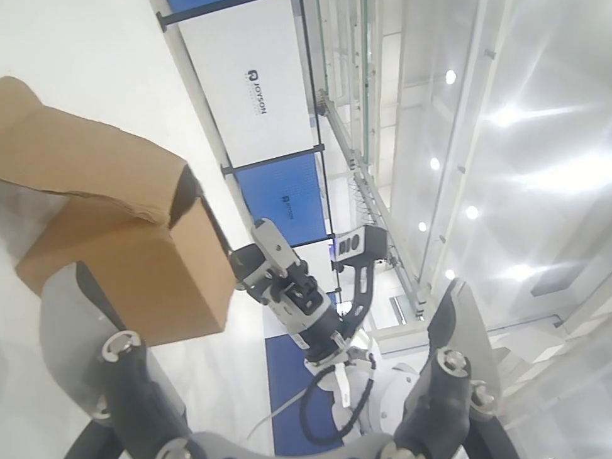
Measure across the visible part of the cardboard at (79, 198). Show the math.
Real size ≈ 9.7 cm
Edge pixels: (36, 292), (113, 127)
Size in pixels = √((113 − 36)² + (292 − 127)²) = 182 px
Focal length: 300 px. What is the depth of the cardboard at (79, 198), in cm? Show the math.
Distance = focal length × real size / size in pixels = 300 × 9.7 / 182 = 16.0 cm
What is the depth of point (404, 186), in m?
6.37
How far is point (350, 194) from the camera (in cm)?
675.6
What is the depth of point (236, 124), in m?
3.05
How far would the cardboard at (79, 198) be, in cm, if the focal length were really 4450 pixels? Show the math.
Distance = focal length × real size / size in pixels = 4450 × 9.7 / 182 = 237.2 cm
